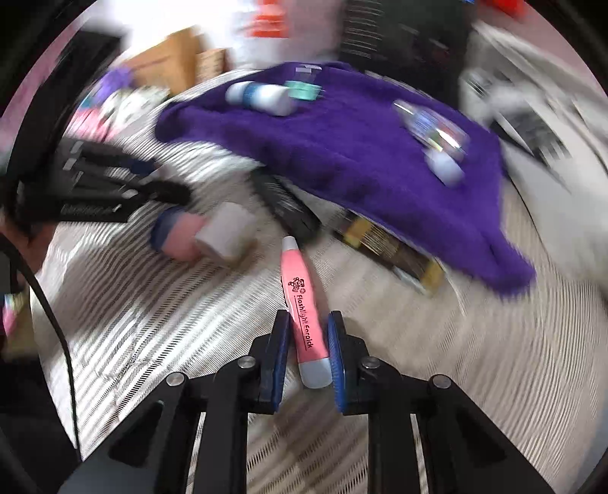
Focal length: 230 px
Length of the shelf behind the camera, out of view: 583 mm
Of the slim pink plastic flashlight earpick near (304, 304) and point (371, 389), which is a longer way from the camera? Reply in plain English.
Answer: The slim pink plastic flashlight earpick near (304, 304) is deeper.
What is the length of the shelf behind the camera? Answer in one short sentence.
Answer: The shelf behind the camera is 583 mm long.
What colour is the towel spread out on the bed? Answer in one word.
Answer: Purple
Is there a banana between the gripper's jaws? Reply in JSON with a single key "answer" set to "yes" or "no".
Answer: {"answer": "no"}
Find the distance between point (152, 276) and the slim pink plastic flashlight earpick near (304, 304). Reply in plain English.
Answer: ~0.110 m
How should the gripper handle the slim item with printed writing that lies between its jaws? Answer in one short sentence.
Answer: Close the jaws gently around the middle of its body and lift it slowly, without squeezing hard.
